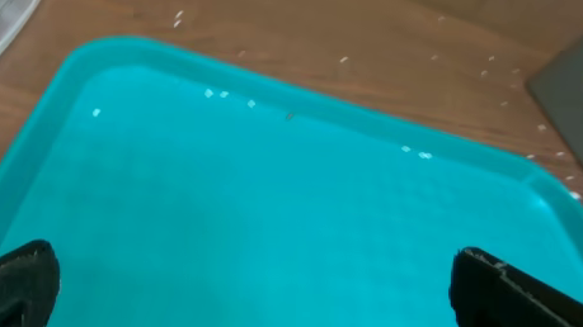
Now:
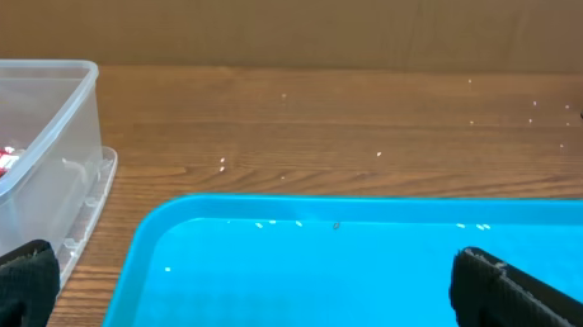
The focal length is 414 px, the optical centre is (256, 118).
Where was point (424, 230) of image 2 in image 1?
[372, 144]
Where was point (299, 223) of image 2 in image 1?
[250, 104]
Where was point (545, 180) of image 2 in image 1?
[484, 130]
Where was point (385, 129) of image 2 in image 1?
[353, 38]
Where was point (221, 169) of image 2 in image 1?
[176, 23]
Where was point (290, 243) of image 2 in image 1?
[237, 122]
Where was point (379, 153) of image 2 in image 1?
[343, 59]
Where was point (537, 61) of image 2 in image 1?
[505, 21]
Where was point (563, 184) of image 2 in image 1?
[497, 137]
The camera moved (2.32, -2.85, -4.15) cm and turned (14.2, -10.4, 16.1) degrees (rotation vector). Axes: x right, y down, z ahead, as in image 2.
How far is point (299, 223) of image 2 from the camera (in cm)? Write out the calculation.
Match in image 1: (250, 104)
Lens distortion: small
Corrected for the turn = (250, 104) rotated by (-14.2, 10.4, -16.1) degrees = (337, 199)
Disparity in x = 337 - 299 = 38 px
Pixels from centre = 337 - 256 = 81 px
Depth = (focal length * move right - pixels from centre * move ahead) / disparity = (414 * 2.32 - 81 * (-4.15)) / 38 = (960.48 - (-336.15)) / 38 = 1296.63 / 38 = 34.1 cm
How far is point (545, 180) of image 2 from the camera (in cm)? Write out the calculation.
Match in image 1: (484, 130)
Lens distortion: small
Corrected for the turn = (484, 130) rotated by (-14.2, 10.4, -16.1) degrees = (608, 156)
Disparity in x = 608 - 545 = 63 px
Pixels from centre = 608 - 256 = 352 px
Depth = (focal length * move right - pixels from centre * move ahead) / disparity = (414 * 2.32 - 352 * (-4.15)) / 63 = (960.48 - (-1460.8)) / 63 = 2421.28 / 63 = 38.4 cm
